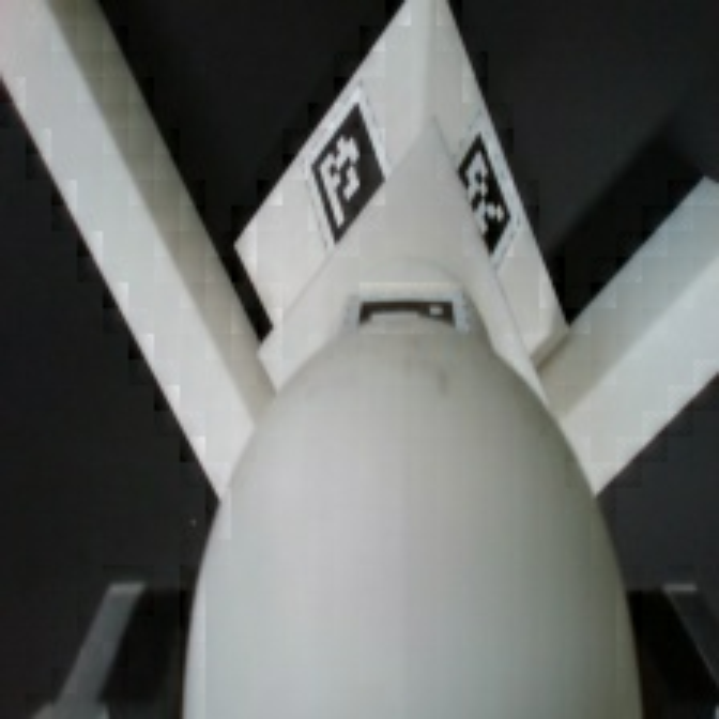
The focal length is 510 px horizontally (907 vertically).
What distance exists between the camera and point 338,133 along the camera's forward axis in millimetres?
177

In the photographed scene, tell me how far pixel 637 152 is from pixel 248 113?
0.450 feet

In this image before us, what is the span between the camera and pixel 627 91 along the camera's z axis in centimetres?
17.5

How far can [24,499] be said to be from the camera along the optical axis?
215 mm

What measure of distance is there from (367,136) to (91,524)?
0.491 feet

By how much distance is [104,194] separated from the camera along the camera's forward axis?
15.5 centimetres

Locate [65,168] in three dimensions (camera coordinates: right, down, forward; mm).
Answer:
(-90, -31, 154)

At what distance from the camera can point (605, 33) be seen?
0.564 feet

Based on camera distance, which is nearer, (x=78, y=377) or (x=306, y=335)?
(x=306, y=335)

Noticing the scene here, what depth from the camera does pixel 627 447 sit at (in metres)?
0.17

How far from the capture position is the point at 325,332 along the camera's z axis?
13.3cm

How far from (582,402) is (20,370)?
0.21 meters

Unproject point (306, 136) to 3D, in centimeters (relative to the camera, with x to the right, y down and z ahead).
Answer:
(-2.1, -4.4, 18.1)

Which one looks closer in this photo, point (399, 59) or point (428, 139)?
point (428, 139)

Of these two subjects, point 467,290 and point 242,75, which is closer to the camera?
point 467,290

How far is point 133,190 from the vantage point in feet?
0.51

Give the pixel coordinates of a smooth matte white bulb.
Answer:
(402, 531)
